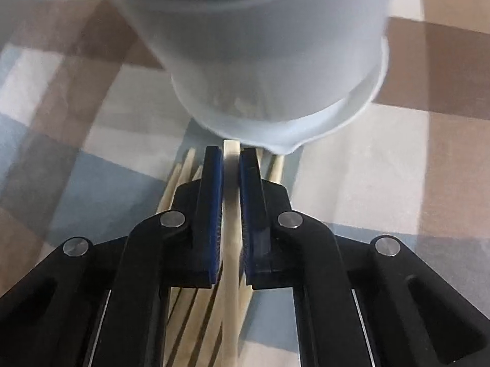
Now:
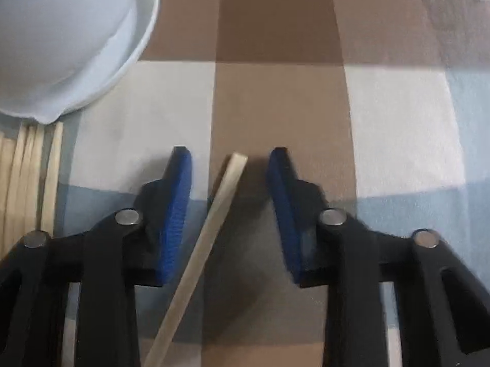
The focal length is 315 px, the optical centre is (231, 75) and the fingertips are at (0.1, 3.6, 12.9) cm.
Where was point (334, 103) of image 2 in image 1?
out of view
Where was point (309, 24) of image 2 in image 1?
out of view
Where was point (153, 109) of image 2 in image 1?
[375, 150]
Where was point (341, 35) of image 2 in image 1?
out of view
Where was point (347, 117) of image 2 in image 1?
out of view
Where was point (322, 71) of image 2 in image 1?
out of view
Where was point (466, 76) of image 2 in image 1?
out of view
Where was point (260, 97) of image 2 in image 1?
[462, 147]
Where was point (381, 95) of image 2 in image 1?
out of view
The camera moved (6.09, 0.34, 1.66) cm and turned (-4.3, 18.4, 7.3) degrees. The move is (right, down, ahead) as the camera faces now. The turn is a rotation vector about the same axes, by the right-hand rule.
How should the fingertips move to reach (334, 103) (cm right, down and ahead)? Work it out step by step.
Match in image 1: out of view, so can't triangulate
Estimated depth: about 13.9 cm
Right of the camera: about 4.7 cm
Down from the camera: about 1.3 cm
From the fingertips = (right, down, depth) - fingertips = (4.7, 1.3, 13.9) - (0.1, 3.6, 12.9) = (4.6, -2.3, 1.0) cm
If I closed now, would that point be between the fingertips? no
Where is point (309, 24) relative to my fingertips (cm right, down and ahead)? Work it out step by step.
Match in image 1: out of view, so can't triangulate
Estimated depth: about 16.0 cm
Right of the camera: about 4.1 cm
Down from the camera: about -2.7 cm
From the fingertips = (right, down, depth) - fingertips = (4.1, -2.7, 16.0) - (0.1, 3.6, 12.9) = (4.0, -6.3, 3.1) cm
If I closed now, would that point be between the fingertips? no
